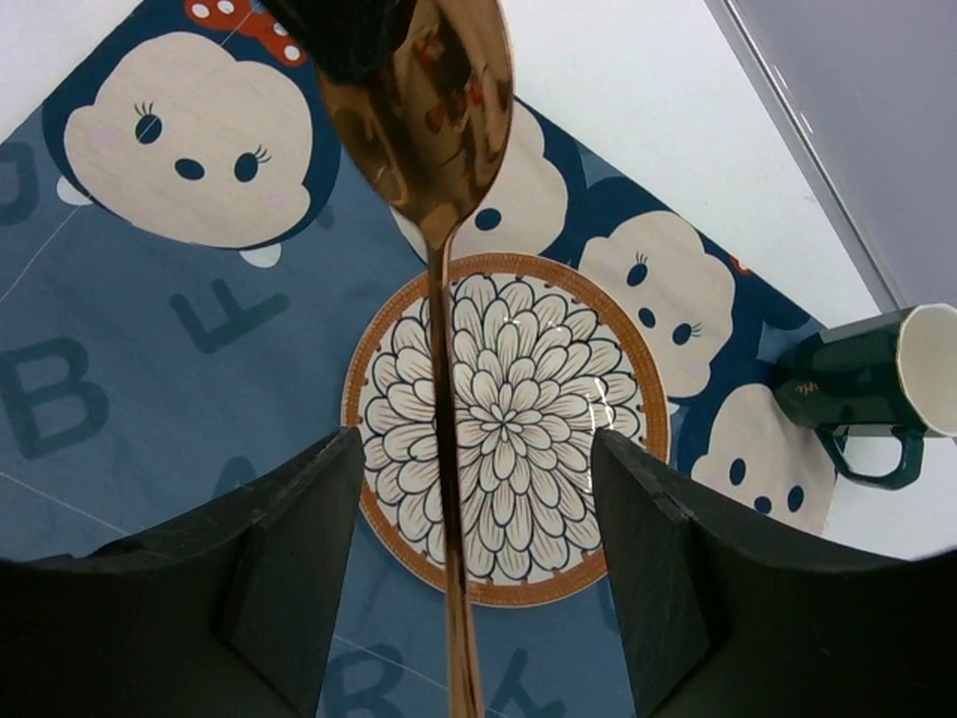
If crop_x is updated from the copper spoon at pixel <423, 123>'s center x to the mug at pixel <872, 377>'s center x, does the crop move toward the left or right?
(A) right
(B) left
A
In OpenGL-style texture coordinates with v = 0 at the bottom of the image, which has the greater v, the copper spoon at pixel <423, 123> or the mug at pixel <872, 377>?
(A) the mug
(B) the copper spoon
B
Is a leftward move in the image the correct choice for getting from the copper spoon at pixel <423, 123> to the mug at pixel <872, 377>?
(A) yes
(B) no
B
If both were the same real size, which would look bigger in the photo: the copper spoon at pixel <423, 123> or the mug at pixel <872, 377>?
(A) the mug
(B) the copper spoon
B
